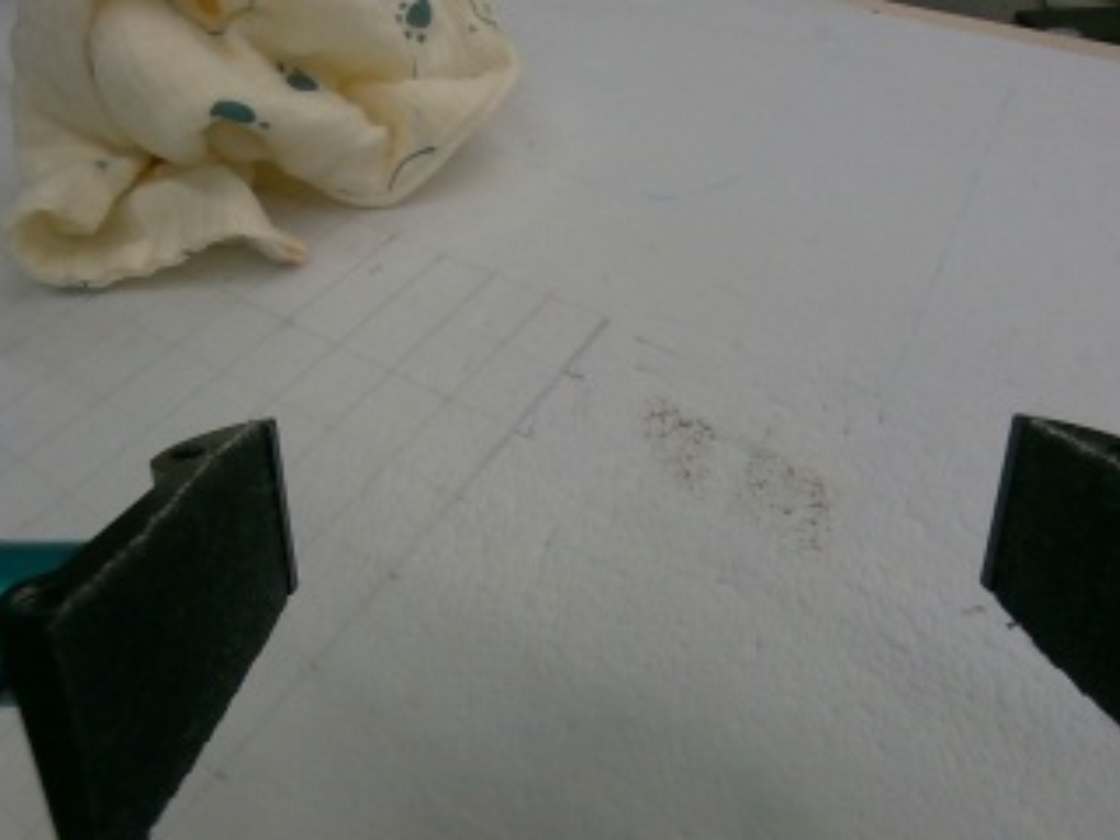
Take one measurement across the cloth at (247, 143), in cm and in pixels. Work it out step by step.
Physical size: about 13.1 cm
Opposite edges: (19, 143), (460, 143)
Apparent size = 460 - 19 = 441 px
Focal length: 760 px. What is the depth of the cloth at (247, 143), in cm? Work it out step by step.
Distance = focal length * physical size / apparent size = 760 * 13.1 / 441 = 22.6 cm
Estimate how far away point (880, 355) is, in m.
0.205
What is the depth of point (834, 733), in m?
0.139
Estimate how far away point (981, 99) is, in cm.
30.1
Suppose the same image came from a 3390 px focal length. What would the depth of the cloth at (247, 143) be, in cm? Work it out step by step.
Distance = focal length * physical size / apparent size = 3390 * 13.1 / 441 = 100.7 cm
